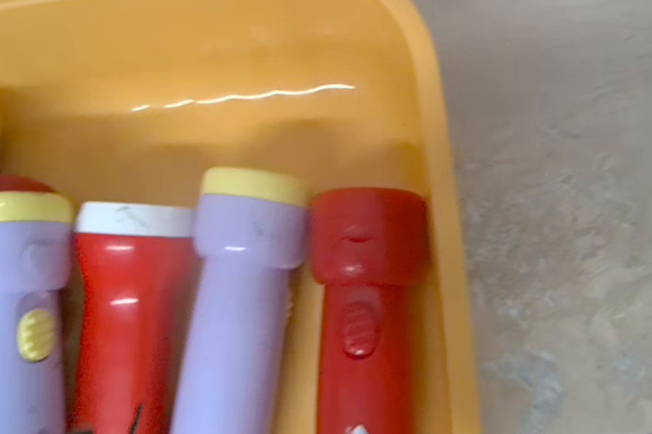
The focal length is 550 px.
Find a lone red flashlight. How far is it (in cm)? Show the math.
Location: (366, 377)
Endpoints: (318, 381), (413, 381)
Size in the image = 413 - 318 = 95 px
Actual size ≈ 3.4 cm
Depth = focal length · actual size / size in the image = 550 · 3.4 / 95 = 19.7 cm
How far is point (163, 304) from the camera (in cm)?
22.2
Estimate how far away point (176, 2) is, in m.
0.22
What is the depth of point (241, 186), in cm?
21.1
